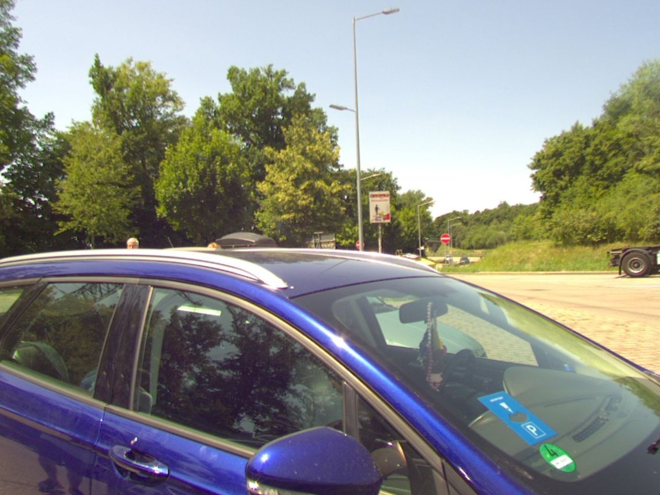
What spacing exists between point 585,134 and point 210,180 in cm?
3161

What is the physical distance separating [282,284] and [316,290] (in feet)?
0.60

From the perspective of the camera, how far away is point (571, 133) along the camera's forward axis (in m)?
50.4

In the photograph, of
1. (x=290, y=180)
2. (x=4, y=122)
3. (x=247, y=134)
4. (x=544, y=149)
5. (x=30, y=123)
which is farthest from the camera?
(x=247, y=134)

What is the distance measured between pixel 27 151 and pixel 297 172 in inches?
979

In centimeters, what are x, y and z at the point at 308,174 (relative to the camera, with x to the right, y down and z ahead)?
(-97, -293, 2416)

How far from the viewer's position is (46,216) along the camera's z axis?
36.4 m

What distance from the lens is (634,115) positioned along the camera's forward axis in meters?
50.6

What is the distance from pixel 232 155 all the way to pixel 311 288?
1358 inches

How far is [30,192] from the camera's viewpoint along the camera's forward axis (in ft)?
118

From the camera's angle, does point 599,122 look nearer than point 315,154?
No

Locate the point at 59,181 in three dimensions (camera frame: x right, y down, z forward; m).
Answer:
(-18.14, -4.28, 37.26)

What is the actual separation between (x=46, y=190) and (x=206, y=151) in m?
10.9

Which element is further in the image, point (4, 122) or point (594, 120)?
point (594, 120)

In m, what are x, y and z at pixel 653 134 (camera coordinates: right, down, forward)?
(23.88, -8.21, 46.16)

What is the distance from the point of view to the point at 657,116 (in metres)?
45.6

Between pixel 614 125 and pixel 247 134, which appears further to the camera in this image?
pixel 247 134

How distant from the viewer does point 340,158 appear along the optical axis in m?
24.2

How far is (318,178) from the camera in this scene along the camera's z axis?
974 inches

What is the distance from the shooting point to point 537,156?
5204 centimetres

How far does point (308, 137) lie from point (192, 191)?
450 inches

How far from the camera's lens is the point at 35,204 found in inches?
1504

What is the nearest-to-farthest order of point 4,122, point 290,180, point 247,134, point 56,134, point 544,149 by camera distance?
point 290,180 → point 4,122 → point 56,134 → point 544,149 → point 247,134
